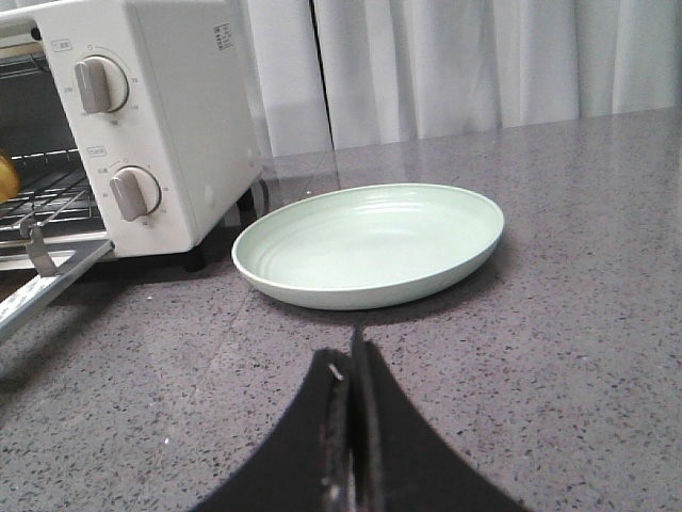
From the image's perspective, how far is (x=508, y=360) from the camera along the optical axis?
264 millimetres

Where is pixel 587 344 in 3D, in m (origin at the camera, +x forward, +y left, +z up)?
(0.267, -0.126, -0.050)

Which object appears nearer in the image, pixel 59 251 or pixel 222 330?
pixel 222 330

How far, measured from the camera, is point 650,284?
310 millimetres

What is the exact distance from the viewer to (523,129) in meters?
0.708

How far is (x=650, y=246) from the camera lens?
351 millimetres

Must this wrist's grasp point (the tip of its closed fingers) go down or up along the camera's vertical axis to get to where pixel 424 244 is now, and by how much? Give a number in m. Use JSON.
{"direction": "up", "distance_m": 0.031}

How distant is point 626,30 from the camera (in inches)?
25.78

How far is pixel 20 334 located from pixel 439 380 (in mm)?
293

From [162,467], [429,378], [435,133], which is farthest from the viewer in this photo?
[435,133]

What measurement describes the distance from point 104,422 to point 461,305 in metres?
0.206

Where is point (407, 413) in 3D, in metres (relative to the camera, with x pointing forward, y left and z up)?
(0.084, -0.011, -0.027)

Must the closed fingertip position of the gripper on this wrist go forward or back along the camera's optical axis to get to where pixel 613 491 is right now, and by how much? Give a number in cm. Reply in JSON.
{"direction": "forward", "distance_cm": 7.2}

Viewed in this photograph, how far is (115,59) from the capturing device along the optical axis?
0.341 meters

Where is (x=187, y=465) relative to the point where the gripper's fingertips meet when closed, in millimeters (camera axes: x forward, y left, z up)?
(115, 69, -65)

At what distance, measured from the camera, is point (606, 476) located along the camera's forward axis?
0.194 meters

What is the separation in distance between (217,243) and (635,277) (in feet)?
1.077

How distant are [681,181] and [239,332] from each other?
0.368m

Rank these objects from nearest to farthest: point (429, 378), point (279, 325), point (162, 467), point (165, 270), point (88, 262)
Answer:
1. point (162, 467)
2. point (429, 378)
3. point (279, 325)
4. point (88, 262)
5. point (165, 270)

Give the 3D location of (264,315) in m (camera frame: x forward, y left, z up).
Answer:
(0.343, 0.048, -0.047)

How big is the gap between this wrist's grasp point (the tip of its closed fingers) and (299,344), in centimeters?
19.2

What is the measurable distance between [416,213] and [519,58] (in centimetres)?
35.9

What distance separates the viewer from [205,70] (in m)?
0.436

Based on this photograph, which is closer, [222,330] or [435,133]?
[222,330]

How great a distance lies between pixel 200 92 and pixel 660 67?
0.581m

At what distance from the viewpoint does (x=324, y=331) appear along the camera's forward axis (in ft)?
1.030

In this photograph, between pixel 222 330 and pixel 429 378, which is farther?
pixel 222 330
